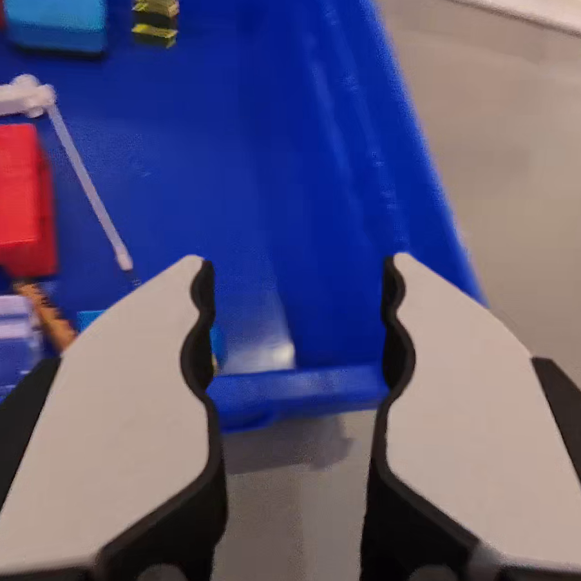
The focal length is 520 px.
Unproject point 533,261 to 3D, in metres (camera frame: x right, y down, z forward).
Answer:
(0.165, -0.019, 0.347)

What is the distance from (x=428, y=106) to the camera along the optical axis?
0.391 m

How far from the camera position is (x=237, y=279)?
277mm

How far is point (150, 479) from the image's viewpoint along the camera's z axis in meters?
0.071

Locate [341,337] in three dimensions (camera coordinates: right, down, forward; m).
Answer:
(0.026, 0.023, 0.254)

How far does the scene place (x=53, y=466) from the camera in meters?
0.073

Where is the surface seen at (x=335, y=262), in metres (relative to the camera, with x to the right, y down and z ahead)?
(0.024, -0.014, 0.269)

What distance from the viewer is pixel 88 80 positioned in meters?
0.309

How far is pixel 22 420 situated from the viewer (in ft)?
0.264

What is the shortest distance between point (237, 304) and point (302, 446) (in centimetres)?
7.8

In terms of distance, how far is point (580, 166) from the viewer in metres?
0.411

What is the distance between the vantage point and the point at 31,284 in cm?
23.6

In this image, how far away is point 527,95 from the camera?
436mm
